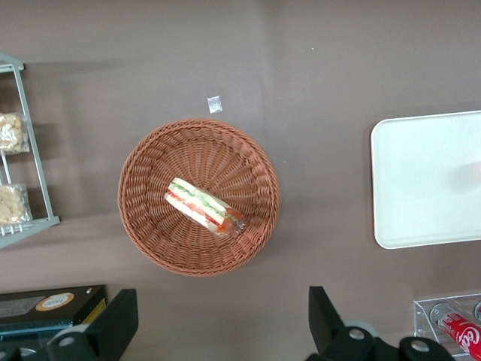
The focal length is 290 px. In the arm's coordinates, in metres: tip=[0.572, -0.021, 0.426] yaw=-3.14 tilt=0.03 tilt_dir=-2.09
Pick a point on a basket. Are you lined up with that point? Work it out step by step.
Basket: at (150, 233)
Where the gripper would land: (232, 182)
Gap right in the image ≈ -0.160 m
Gap up in the image ≈ -0.098 m
Image right, in the arm's axes = (cos(yaw), sin(yaw)) = (cos(-3.14), sin(-3.14)) = (-1.000, -0.002)
Image up, in the arm's axes = (-sin(yaw), cos(yaw)) = (0.002, -1.000)
Move = gap right × image right + gap up × image up = -0.160 × (-1.000, -0.002) + (-0.098) × (0.002, -1.000) = (0.160, 0.098) m
New position = tip + move = (0.572, -0.021) + (0.160, 0.098) = (0.732, 0.077) m
Length of the move = √(0.160² + 0.098²) = 0.188 m
Lined up (within 0.02 m)? 0.188 ≥ 0.02, so no
